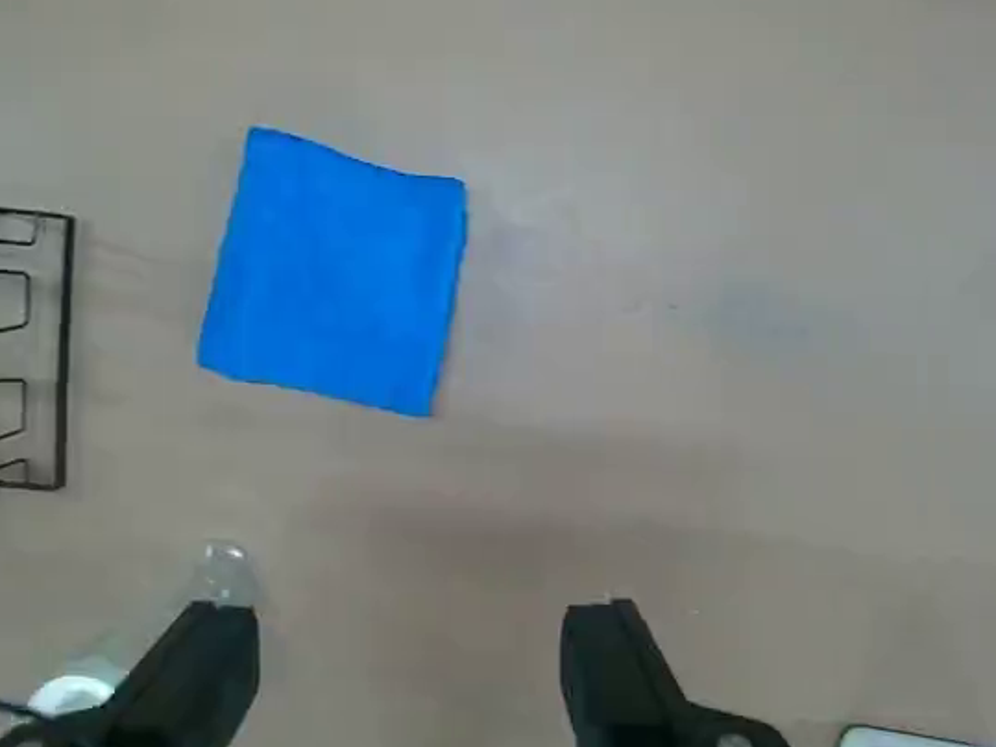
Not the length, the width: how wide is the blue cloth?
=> 18.4 cm.
